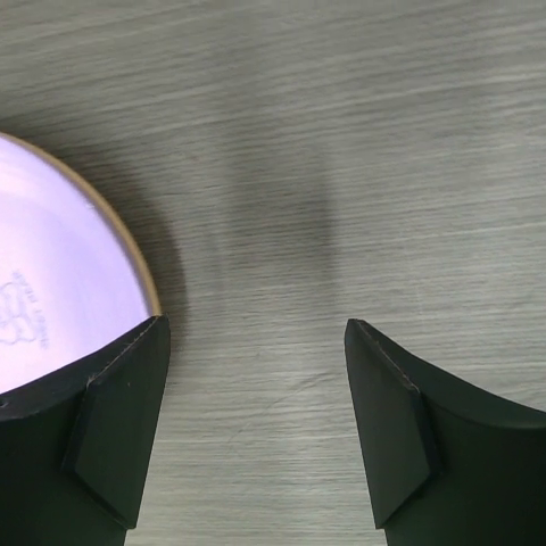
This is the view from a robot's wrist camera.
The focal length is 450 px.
the lilac plate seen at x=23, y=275 sideways distance from gripper (centimeters) = left: 12.1
measured depth of the lilac plate (centimeters) = 22.7
